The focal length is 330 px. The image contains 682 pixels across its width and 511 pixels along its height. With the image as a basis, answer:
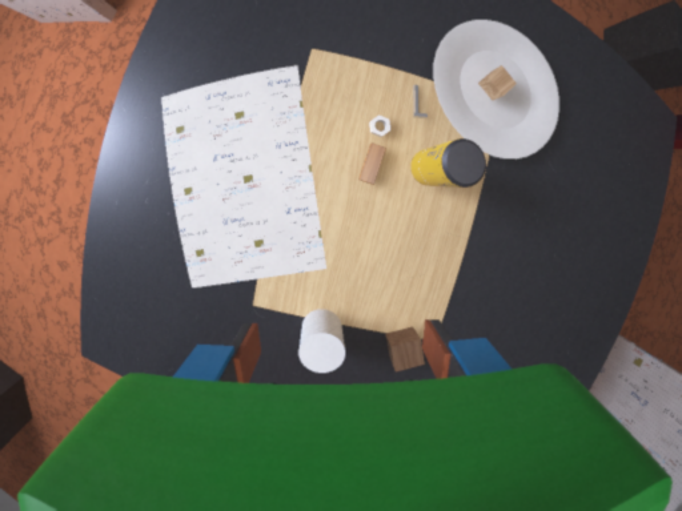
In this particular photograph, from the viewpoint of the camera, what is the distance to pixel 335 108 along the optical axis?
42.4cm

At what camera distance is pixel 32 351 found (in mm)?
1295

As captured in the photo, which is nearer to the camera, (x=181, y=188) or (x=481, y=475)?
(x=481, y=475)

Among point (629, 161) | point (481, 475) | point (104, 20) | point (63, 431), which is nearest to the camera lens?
point (481, 475)

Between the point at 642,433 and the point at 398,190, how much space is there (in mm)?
1264

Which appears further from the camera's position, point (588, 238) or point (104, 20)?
point (104, 20)

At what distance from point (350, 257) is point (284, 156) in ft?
0.563

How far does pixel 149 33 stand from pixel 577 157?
0.749 metres

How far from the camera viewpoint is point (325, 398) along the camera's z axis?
0.065 meters

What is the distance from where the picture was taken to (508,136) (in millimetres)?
434

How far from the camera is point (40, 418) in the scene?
1406 mm

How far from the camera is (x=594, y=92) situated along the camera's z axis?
430mm

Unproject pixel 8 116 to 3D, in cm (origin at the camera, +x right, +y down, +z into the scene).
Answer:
(-181.0, -75.8, 100.1)

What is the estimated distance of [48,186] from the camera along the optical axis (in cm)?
111.7

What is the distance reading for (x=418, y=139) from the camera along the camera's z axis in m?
0.439

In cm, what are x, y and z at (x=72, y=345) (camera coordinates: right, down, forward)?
(-143.7, 48.1, 129.6)

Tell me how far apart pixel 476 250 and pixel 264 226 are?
322 millimetres
